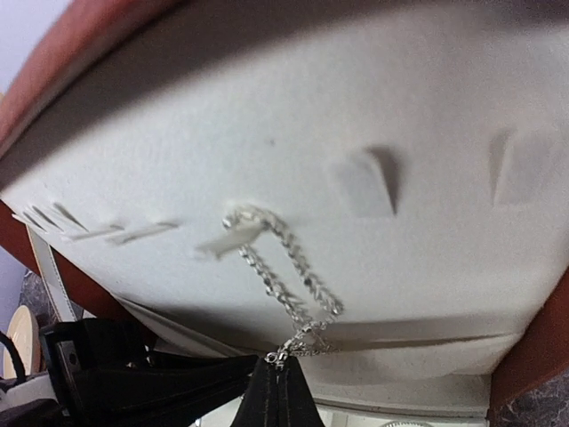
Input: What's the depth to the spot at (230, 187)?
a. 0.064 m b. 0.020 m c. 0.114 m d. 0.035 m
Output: a
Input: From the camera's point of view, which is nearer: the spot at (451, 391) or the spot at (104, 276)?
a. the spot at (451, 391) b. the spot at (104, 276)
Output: a
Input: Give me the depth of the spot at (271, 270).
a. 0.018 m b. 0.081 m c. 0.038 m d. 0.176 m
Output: b
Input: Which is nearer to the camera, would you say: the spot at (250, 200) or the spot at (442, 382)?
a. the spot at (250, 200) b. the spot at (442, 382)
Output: a
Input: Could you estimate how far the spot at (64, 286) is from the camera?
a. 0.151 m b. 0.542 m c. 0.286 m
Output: a
